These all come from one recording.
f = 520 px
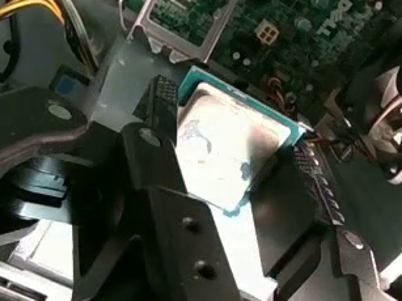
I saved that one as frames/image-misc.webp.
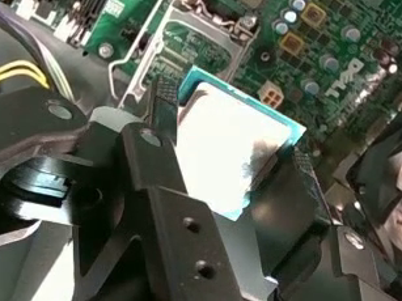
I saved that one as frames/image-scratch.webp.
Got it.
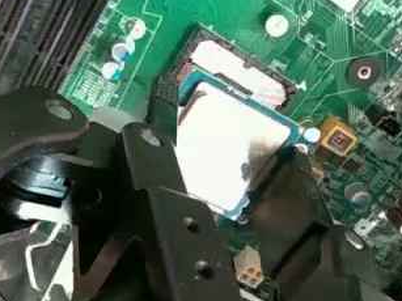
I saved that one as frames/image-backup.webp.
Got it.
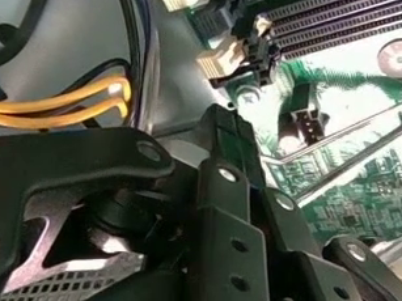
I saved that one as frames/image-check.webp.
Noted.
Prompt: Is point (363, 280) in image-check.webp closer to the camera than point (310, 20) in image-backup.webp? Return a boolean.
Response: true

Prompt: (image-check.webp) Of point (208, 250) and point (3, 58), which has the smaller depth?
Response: point (208, 250)

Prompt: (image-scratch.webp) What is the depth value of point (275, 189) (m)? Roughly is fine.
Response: 0.15 m

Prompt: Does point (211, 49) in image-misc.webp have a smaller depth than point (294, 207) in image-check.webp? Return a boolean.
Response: false

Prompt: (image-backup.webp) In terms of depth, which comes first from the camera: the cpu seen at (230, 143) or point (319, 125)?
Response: the cpu seen at (230, 143)

